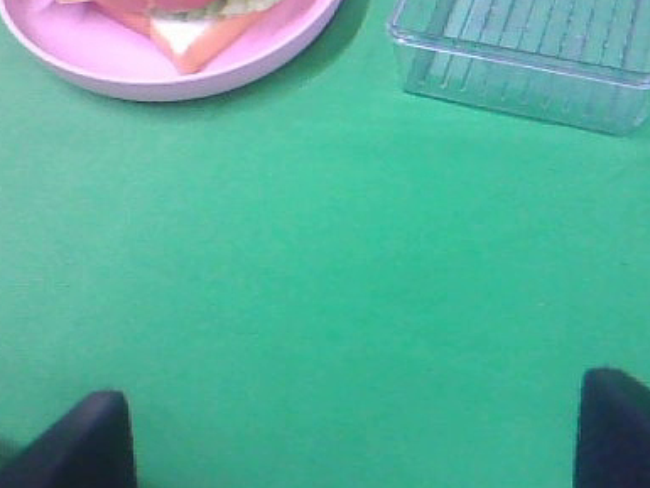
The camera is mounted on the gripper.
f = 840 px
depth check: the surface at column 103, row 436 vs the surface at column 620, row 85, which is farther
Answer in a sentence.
Comparing how far the surface at column 103, row 436 and the surface at column 620, row 85 are from the camera, the farther is the surface at column 620, row 85.
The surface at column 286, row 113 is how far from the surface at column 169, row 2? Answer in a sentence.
As the crow flies, the surface at column 169, row 2 to the surface at column 286, row 113 is 85 millimetres.
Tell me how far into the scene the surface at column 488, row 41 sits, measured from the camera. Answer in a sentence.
Seen from the camera, the surface at column 488, row 41 lies at a depth of 461 millimetres.
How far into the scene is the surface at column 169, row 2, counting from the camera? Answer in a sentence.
The range from the camera to the surface at column 169, row 2 is 447 millimetres.
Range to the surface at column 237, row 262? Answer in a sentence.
The surface at column 237, row 262 appears at a camera distance of 403 millimetres.
